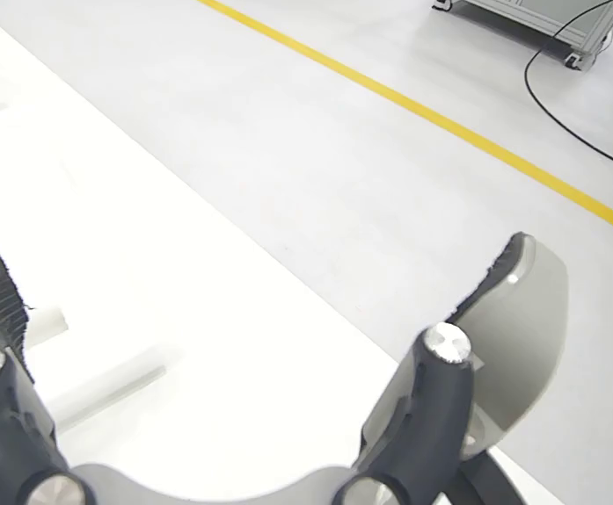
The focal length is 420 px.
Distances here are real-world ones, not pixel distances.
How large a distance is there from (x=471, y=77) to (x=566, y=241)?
3.274ft

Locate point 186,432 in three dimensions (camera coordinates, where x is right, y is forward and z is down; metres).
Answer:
(-0.082, 0.283, 0.123)

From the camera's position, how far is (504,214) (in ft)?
4.900

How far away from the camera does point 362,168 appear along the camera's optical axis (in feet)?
4.751

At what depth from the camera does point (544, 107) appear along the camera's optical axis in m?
2.085

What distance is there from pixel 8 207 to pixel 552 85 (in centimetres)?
262.4

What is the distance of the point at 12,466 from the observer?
0.061 metres

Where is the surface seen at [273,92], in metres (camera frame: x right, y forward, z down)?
(-0.136, 1.596, -0.621)

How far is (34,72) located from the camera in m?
0.454

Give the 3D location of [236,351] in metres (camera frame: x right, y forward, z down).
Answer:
(-0.056, 0.324, 0.077)

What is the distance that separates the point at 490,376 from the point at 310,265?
1057mm

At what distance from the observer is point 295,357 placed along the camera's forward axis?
13.18 inches

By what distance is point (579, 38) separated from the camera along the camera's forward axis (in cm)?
235.1

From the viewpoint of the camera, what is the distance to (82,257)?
305 millimetres

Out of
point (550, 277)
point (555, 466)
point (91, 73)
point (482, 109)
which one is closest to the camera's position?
point (550, 277)

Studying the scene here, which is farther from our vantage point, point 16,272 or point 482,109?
point 482,109

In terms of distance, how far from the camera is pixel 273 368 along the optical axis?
325 millimetres

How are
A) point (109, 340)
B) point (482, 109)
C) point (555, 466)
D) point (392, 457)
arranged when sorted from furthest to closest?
point (482, 109), point (555, 466), point (109, 340), point (392, 457)

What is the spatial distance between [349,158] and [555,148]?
98.7 centimetres

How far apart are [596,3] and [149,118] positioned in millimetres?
2367

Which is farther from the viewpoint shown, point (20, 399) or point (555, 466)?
point (555, 466)

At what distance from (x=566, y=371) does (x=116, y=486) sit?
4.341 ft

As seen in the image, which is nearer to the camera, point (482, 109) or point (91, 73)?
point (91, 73)
